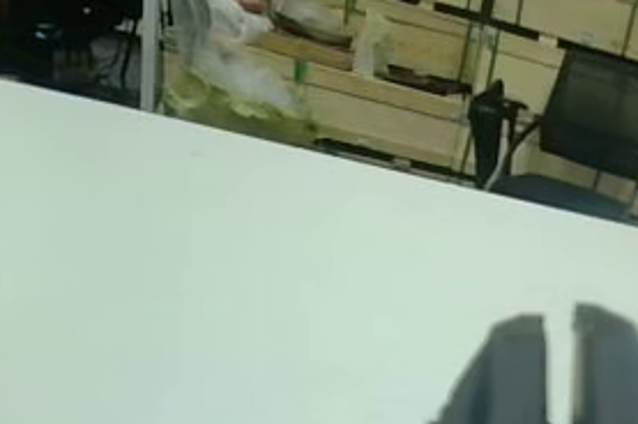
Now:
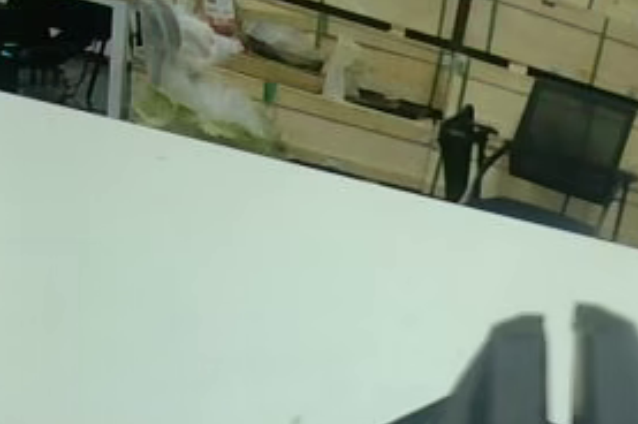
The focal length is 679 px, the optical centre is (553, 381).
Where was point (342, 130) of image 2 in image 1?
[371, 107]
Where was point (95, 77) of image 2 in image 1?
[128, 56]
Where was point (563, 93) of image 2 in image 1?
[594, 65]
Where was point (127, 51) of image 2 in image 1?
[159, 31]
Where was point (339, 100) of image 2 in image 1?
[369, 77]
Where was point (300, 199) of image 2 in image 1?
[328, 190]
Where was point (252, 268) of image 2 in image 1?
[280, 268]
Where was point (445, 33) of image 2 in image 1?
[474, 5]
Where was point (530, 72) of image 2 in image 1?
[561, 44]
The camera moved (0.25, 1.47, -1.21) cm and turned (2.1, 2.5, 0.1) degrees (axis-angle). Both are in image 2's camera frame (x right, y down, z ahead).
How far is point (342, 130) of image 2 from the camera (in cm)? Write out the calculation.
Same point in image 1: (371, 107)
Lens distortion: small
Without the rotation = (371, 107) rotated by (-2.1, -2.5, -0.1) degrees = (341, 133)
Disparity in y = 133 - 130 = 3 px, too small to triangulate
Depth by eye ~ 266.9 cm
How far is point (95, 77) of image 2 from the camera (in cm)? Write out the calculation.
Same point in image 1: (128, 56)
Lens distortion: small
Without the rotation = (128, 56) rotated by (-2.1, -2.5, -0.1) degrees = (93, 78)
Disparity in x = 93 - 95 = -2 px, too small to triangulate
Depth by eye ~ 315.7 cm
